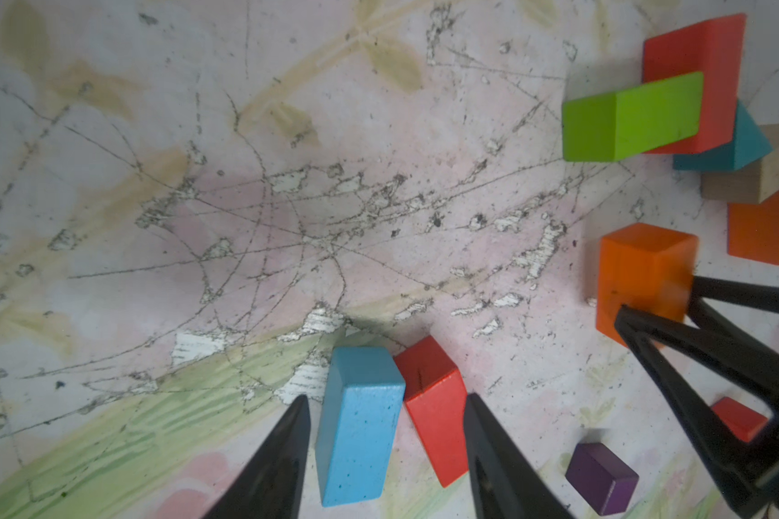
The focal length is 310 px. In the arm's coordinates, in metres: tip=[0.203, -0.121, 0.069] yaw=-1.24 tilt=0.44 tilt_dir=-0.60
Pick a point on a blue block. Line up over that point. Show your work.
Blue block: pixel (364, 391)
Spot straight below the gripper: (345, 325)
Error right in the image ≈ 0.001 m
Error up in the image ≈ -0.014 m
Image right, in the arm's axes = (cos(yaw), sin(yaw)) = (cos(-1.24), sin(-1.24)) = (0.325, -0.946)
Image up, in the arm's axes = (-sin(yaw), cos(yaw)) = (0.946, 0.325)
Move = error right × image right + error up × image up = 0.001 × (0.325, -0.946) + (-0.014) × (0.946, 0.325) = (-0.013, -0.005) m
Goal = tip + move = (0.203, -0.121) + (-0.013, -0.005) = (0.190, -0.126) m
Length of the move = √((-0.013)² + (-0.005)²) = 0.014 m
Lined up already (within 0.02 m)? 0.014 < 0.02, so yes
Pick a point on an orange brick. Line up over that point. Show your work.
Orange brick: pixel (645, 254)
Spot straight below the gripper: (345, 325)
Error right in the image ≈ 0.142 m
Error up in the image ≈ 0.032 m
Image right, in the arm's axes = (cos(yaw), sin(yaw)) = (cos(-1.24), sin(-1.24)) = (0.325, -0.946)
Image up, in the arm's axes = (-sin(yaw), cos(yaw)) = (0.946, 0.325)
Move = error right × image right + error up × image up = 0.142 × (0.325, -0.946) + 0.032 × (0.946, 0.325) = (0.076, -0.124) m
Goal = tip + move = (0.203, -0.121) + (0.076, -0.124) = (0.279, -0.245) m
Length of the move = √(0.076² + (-0.124)²) = 0.145 m
Lined up already (within 0.02 m)? 0.145 ≥ 0.02, so no
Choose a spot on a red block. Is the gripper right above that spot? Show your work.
Red block: pixel (428, 369)
Spot straight below the gripper: (345, 325)
Error right in the image ≈ 0.035 m
Error up in the image ≈ -0.017 m
Image right, in the arm's axes = (cos(yaw), sin(yaw)) = (cos(-1.24), sin(-1.24)) = (0.325, -0.946)
Image up, in the arm's axes = (-sin(yaw), cos(yaw)) = (0.946, 0.325)
Move = error right × image right + error up × image up = 0.035 × (0.325, -0.946) + (-0.017) × (0.946, 0.325) = (-0.005, -0.039) m
Goal = tip + move = (0.203, -0.121) + (-0.005, -0.039) = (0.198, -0.160) m
Length of the move = √((-0.005)² + (-0.039)²) = 0.039 m
Lined up (within 0.02 m)? 0.039 ≥ 0.02, so no
